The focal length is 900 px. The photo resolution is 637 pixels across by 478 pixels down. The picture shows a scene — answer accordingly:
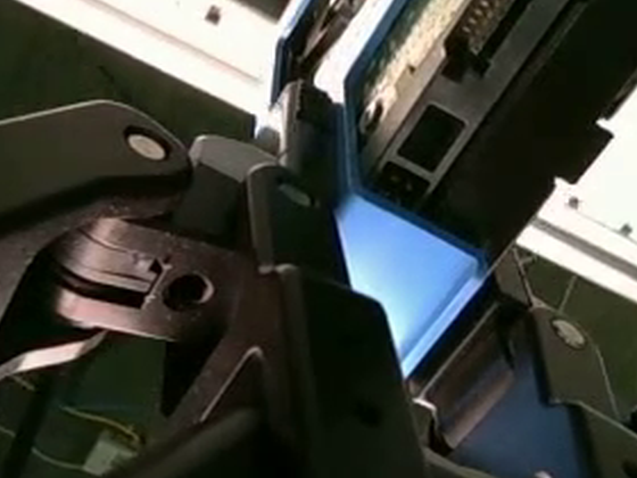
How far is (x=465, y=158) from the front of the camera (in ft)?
0.415

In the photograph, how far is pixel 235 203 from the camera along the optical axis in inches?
4.63

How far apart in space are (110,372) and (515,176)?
5.108ft

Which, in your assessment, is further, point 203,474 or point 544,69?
point 544,69

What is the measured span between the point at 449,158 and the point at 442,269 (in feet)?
0.053

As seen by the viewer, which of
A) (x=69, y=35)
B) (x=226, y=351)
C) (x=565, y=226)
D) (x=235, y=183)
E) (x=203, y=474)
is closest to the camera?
(x=203, y=474)

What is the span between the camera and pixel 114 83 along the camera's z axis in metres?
1.368

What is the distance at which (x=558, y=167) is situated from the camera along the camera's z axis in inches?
4.90

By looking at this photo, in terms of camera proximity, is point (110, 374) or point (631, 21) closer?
point (631, 21)

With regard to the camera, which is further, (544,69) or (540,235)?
(540,235)

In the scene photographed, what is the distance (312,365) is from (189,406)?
0.077ft

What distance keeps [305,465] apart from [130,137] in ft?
0.170

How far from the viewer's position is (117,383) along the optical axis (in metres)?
1.626

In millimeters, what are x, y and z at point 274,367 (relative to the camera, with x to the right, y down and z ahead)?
(-4, 13, 88)

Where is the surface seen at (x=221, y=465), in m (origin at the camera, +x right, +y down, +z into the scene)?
(-0.008, 0.020, 0.078)

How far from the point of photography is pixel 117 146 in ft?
0.346

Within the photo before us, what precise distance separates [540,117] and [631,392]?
1716 millimetres

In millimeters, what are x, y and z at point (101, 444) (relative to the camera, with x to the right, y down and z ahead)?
(-412, 390, 1697)

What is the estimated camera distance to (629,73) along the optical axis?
0.117 metres

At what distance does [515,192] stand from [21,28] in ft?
4.329

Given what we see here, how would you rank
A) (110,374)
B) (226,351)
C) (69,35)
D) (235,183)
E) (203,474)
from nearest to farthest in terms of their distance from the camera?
(203,474) < (226,351) < (235,183) < (69,35) < (110,374)

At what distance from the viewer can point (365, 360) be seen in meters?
0.089

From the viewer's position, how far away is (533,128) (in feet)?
0.401
